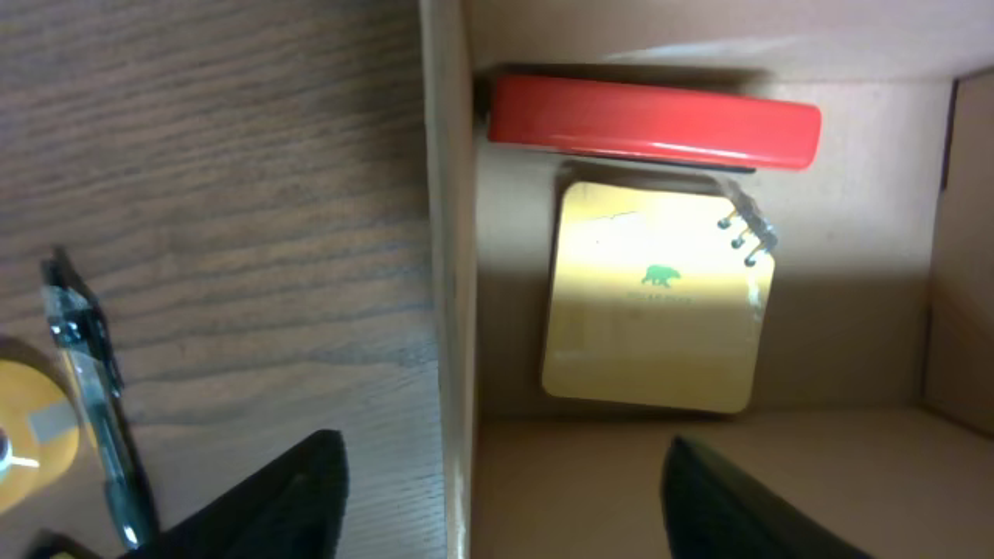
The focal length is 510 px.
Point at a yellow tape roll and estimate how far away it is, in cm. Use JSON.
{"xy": [39, 429], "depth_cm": 18.8}
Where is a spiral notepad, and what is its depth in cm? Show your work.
Position in the image: (663, 261)
Edges: (649, 404), (671, 192)
Size in pixels = √((671 - 649)² + (404 - 192)²) = 213 px
Actual size ≈ 8.3 cm
Distance from the camera = focal length × actual size / size in pixels = 510 × 8.3 / 213 = 19.9 cm
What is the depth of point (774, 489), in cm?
16.3
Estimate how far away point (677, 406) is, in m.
0.200
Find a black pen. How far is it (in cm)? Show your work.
Position in the image: (78, 326)
Edges: (78, 406), (120, 393)
Size in pixels = √((120 - 78)² + (406 - 393)²) = 44 px
Actual size ≈ 1.7 cm
Distance from the camera = focal length × actual size / size in pixels = 510 × 1.7 / 44 = 19.7 cm
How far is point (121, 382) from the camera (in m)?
0.198
